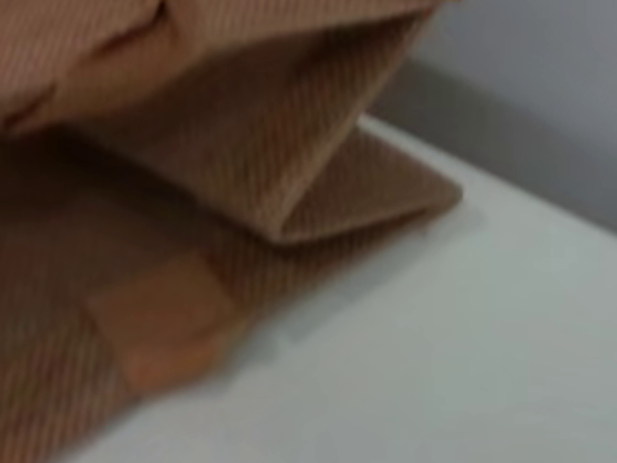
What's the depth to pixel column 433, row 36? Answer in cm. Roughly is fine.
46 cm

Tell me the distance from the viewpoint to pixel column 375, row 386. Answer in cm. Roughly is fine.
35 cm

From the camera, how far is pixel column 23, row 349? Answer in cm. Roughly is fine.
34 cm

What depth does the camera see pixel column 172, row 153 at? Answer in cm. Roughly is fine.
38 cm

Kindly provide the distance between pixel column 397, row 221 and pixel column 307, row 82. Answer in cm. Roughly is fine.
5 cm

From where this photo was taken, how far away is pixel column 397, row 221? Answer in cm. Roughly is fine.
39 cm

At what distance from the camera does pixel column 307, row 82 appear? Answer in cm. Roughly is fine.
37 cm

